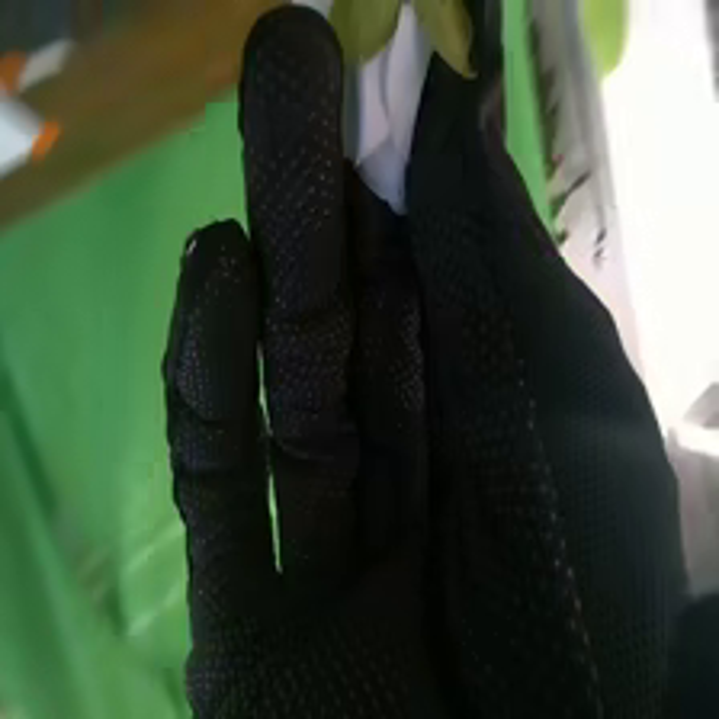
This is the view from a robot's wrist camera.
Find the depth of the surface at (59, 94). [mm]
234 mm or so.
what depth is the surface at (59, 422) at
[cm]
35.3 cm, roughly.
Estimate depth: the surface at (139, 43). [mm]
Its depth is about 237 mm.
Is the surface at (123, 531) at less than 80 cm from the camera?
Yes
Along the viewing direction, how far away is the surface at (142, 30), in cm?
The camera is 23.1 cm from the surface at (142, 30).
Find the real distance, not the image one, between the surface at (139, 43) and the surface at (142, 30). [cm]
I get 0.8 cm.
